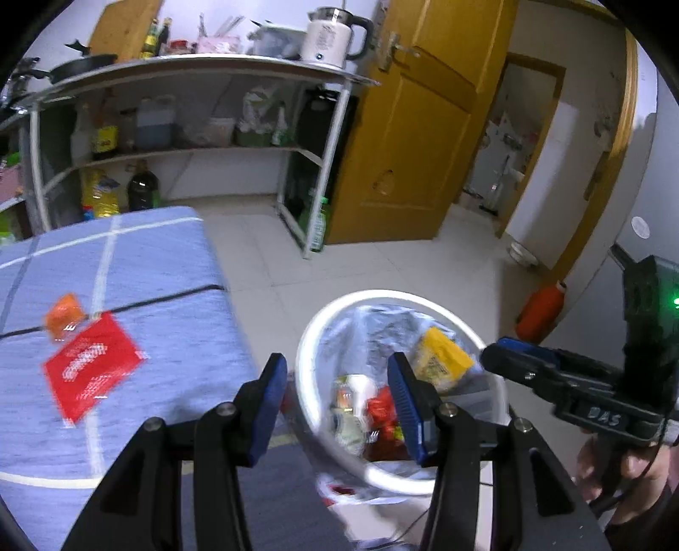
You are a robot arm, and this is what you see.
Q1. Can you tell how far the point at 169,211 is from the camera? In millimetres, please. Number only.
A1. 320

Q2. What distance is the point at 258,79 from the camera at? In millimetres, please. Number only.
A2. 672

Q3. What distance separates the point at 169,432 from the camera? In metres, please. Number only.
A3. 0.064

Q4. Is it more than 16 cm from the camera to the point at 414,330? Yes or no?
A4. yes

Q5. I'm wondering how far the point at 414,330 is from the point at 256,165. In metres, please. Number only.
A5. 1.112

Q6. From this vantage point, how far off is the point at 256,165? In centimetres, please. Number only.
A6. 109.9

